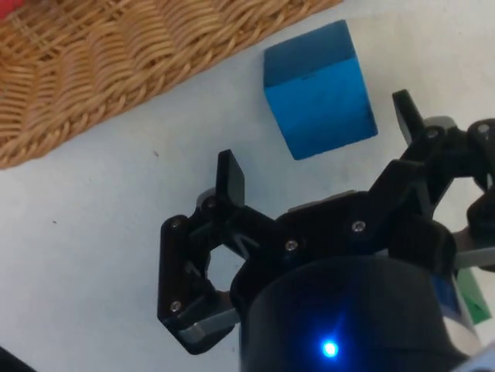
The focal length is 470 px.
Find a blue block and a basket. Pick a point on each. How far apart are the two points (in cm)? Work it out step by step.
Blue block: at (315, 89), depth ≈ 23.7 cm
Basket: at (81, 61), depth ≈ 25.2 cm
Difference across the image ≈ 12.3 cm
Depth difference = 25.2 - 23.7 = 1.5 cm
Distance = √(difference across the image² + depth difference²) = √(12.3² + 1.5²) = 12.4 cm
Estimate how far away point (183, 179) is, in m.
0.340
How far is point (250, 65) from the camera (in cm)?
28.2
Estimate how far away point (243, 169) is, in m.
0.333
